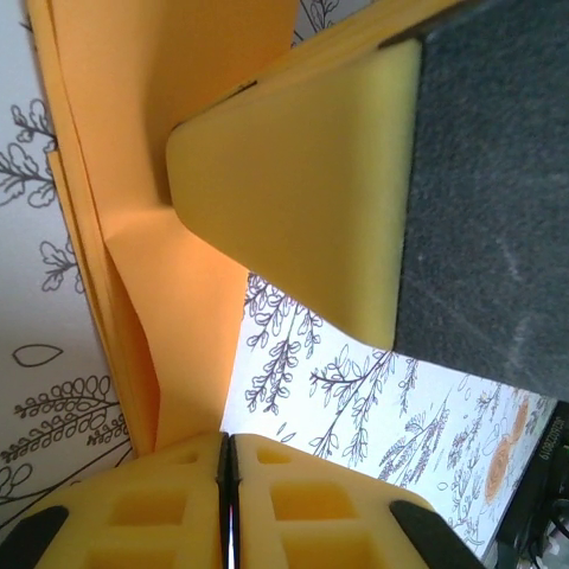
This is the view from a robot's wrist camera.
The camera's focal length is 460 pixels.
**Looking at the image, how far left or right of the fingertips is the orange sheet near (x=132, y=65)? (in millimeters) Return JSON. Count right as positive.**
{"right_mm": -15}

